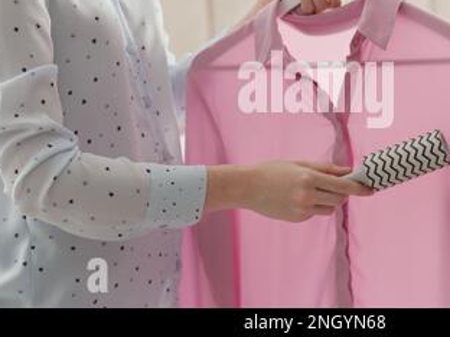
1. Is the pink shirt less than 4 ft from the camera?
no
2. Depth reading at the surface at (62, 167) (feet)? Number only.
5.4
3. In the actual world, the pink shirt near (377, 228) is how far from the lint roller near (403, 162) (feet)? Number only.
0.8
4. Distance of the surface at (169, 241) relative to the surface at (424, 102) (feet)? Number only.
1.3
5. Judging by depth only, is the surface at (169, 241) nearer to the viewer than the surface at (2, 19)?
no
